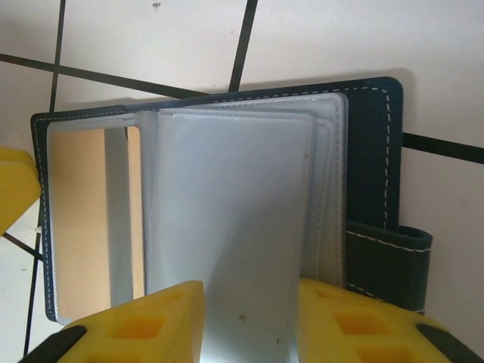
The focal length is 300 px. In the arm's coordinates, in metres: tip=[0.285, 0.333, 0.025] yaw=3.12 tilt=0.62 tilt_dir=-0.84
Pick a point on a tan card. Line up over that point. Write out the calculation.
Tan card: pixel (75, 219)
Spot straight below the gripper: (254, 289)
Error right in the picture ≈ -0.085 m
Error up in the picture ≈ 0.020 m
Picture right, in the arm's axes = (cos(yaw), sin(yaw)) = (cos(3.12), sin(3.12)) = (-1.000, 0.022)
Picture up, in the arm's axes = (-sin(yaw), cos(yaw)) = (-0.022, -1.000)
Move = error right × picture right + error up × picture up = -0.085 × (-1.000, 0.022) + 0.020 × (-0.022, -1.000) = (0.085, -0.022) m
Target = tip + move = (0.285, 0.333) + (0.085, -0.022) = (0.370, 0.311) m
Distance to move = √(0.085² + (-0.022)²) = 0.088 m
Lined up before the move (within 0.02 m)? 0.088 ≥ 0.02, so no
